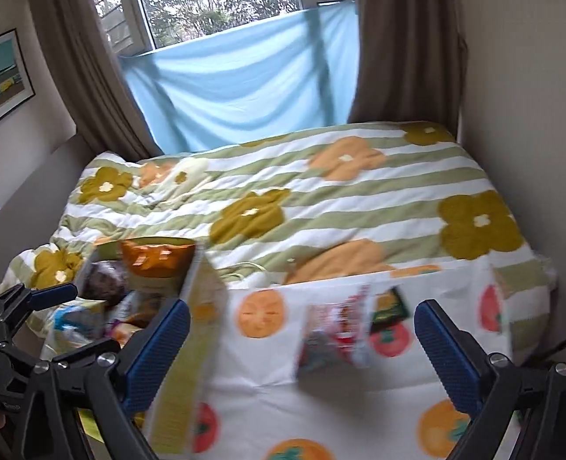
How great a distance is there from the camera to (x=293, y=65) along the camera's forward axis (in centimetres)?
121.5

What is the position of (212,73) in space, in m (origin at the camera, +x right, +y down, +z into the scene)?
(-0.392, -0.844, 1.251)

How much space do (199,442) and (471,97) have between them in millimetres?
1477

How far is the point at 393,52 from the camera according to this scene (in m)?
1.009

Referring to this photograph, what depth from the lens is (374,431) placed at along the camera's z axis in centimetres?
23.8

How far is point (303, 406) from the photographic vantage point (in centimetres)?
28.4

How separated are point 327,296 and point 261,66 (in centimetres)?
127.8

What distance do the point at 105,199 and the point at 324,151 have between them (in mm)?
1002

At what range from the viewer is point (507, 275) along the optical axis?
0.464 metres

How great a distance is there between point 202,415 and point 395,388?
25.6cm

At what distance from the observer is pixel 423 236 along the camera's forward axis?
2.102 feet

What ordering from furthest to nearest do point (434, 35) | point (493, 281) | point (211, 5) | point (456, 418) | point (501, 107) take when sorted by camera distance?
point (211, 5) > point (434, 35) > point (501, 107) > point (493, 281) > point (456, 418)

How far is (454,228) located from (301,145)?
0.690m

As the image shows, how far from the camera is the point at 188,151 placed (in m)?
1.566

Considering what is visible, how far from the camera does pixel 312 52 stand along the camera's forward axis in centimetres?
115.7

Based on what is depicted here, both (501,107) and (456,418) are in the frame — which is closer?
(456,418)

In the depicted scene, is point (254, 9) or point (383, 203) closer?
point (383, 203)

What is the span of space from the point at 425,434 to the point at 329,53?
4.853 feet

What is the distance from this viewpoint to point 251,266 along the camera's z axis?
70.0cm

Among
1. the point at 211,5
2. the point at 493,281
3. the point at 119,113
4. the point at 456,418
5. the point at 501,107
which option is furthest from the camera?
the point at 119,113

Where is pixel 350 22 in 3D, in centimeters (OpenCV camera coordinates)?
(31.6, -102.8, 101.1)

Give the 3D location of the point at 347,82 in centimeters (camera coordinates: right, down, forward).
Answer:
(33.6, -78.4, 125.4)

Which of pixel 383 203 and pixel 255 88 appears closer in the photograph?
pixel 383 203
